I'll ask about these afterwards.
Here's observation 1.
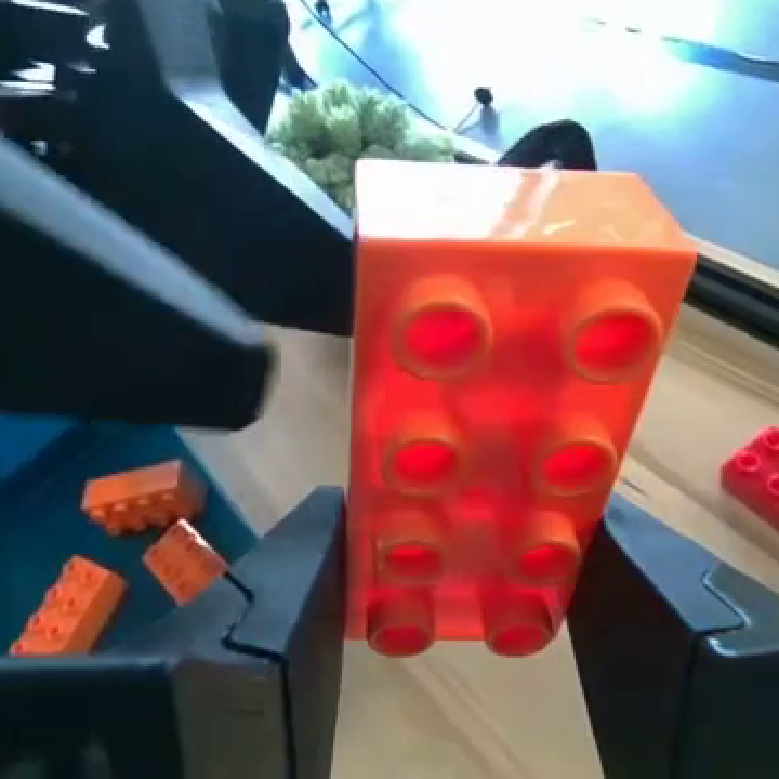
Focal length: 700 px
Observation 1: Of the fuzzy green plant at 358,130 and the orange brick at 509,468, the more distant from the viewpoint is the fuzzy green plant.
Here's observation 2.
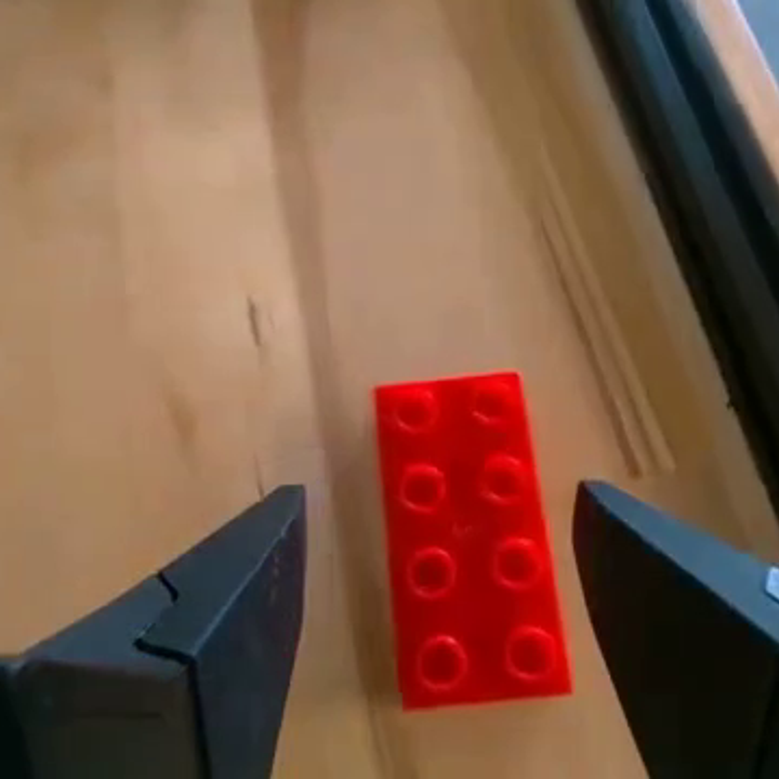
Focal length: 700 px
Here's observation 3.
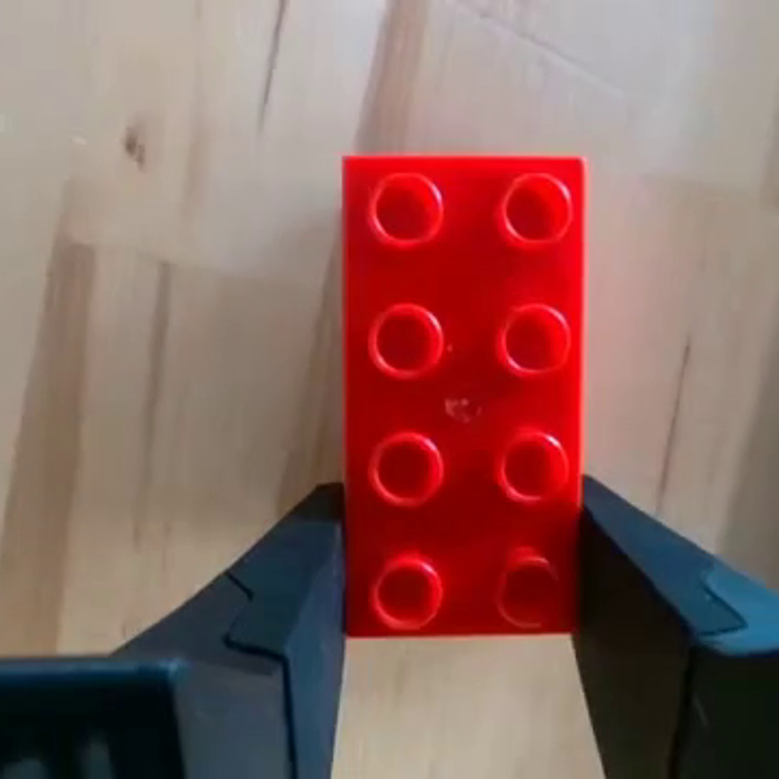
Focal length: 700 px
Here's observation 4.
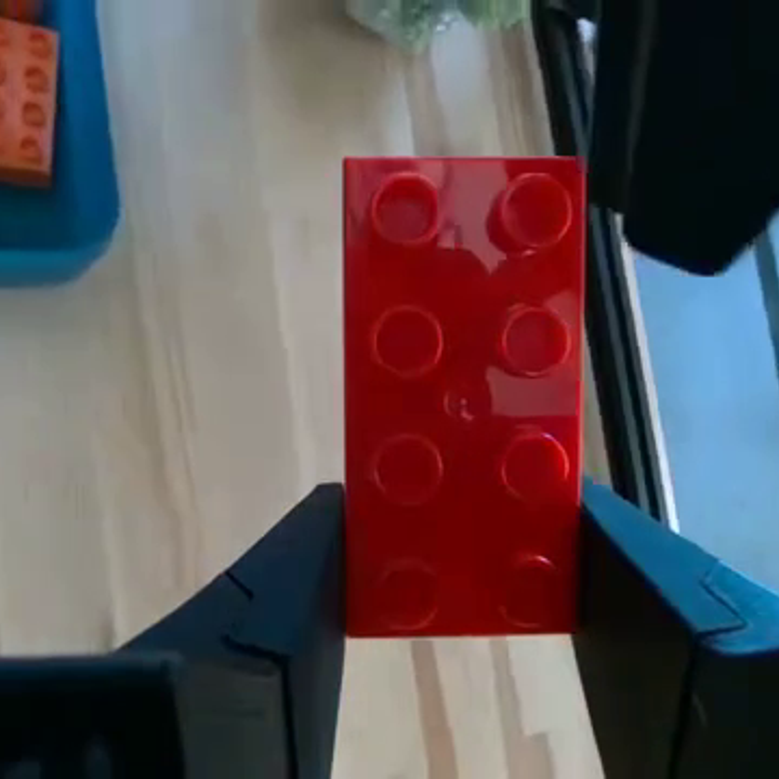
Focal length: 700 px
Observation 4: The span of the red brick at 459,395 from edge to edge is 3.2 cm.
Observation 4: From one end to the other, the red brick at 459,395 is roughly 6.4 cm.
